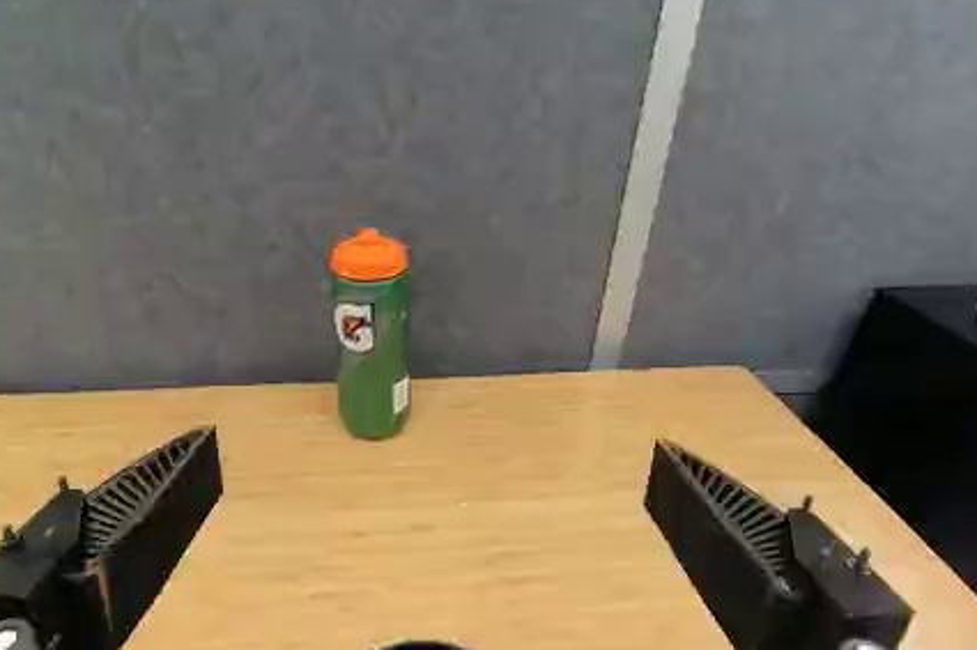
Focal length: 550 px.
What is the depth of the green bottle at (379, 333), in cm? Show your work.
True size ≈ 6.4 cm
Edges: (336, 333), (405, 333)
Size in the image = 405 - 336 = 69 px
Distance from the camera = focal length × true size / size in the image = 550 × 6.4 / 69 = 51.0 cm
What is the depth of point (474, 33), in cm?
51.9
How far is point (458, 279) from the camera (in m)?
0.646
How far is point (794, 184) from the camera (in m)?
0.636
